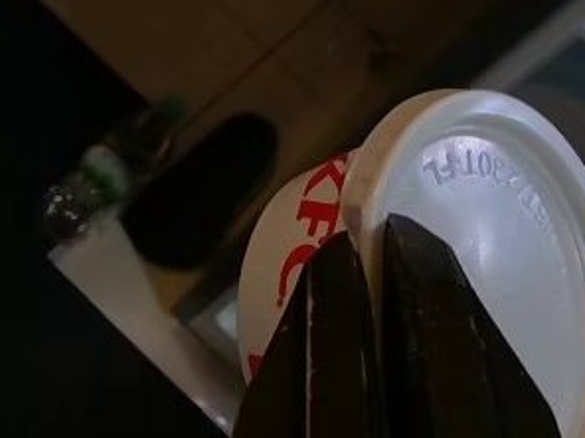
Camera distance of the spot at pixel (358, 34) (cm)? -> Around 108.0 cm.
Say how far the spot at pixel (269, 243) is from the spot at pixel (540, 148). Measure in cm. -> Estimated: 5.3 cm.
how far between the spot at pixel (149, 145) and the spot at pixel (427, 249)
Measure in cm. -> roughly 79.5 cm
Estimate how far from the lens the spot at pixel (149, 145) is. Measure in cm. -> Approximately 86.9 cm.
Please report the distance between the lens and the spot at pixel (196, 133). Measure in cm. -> 92.9 cm, roughly.
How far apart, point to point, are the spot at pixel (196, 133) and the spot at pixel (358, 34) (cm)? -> Around 29.6 cm.
